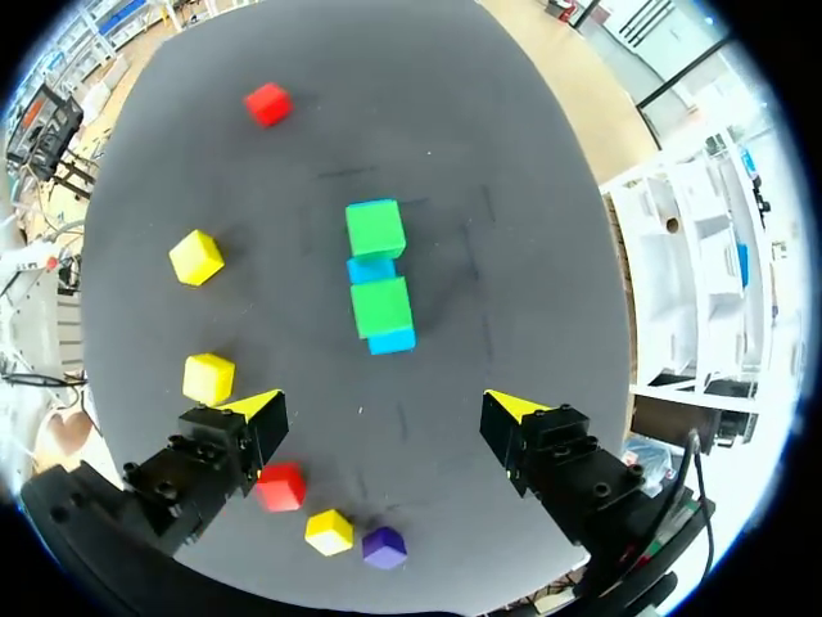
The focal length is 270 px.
**Question:** Suppose the green cube at (380, 302) is pushed on its left side, camera view. Does it slide toward the yellow cube at (195, 257)?
[A] no
[B] yes
**Answer:** [A] no

**Question:** A tight bounding box around the yellow cube at (195, 257) must grow to also include the green cube at (380, 302). Which side edge has to be pushed outward, the left or right one?
[A] left
[B] right
**Answer:** [B] right

